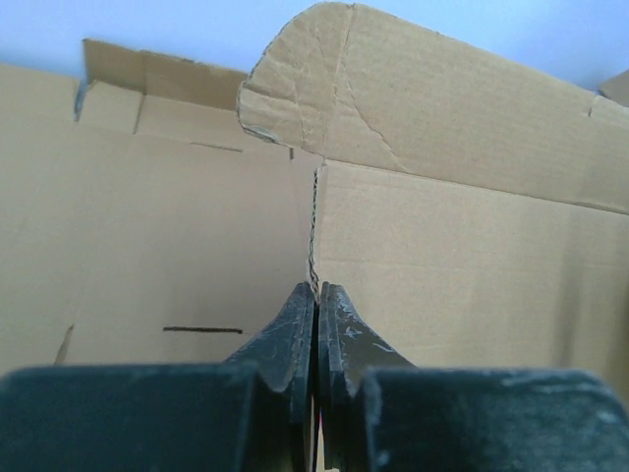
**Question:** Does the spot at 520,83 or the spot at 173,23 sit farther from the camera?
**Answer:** the spot at 173,23

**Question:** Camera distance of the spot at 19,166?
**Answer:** 39.4 centimetres

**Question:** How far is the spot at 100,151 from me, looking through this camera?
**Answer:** 44.0 centimetres

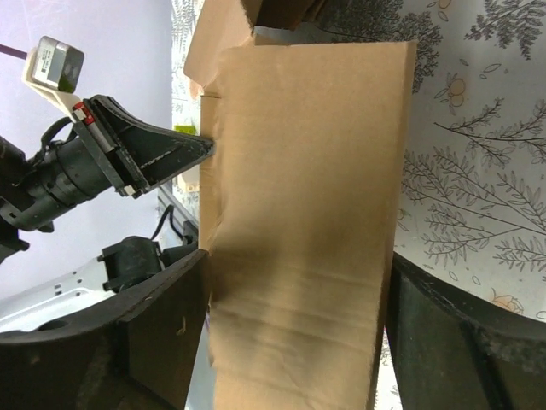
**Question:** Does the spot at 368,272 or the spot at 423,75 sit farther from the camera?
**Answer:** the spot at 423,75

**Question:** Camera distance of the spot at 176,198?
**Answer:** 74.8 centimetres

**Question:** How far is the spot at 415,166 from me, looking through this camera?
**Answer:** 24.8 centimetres

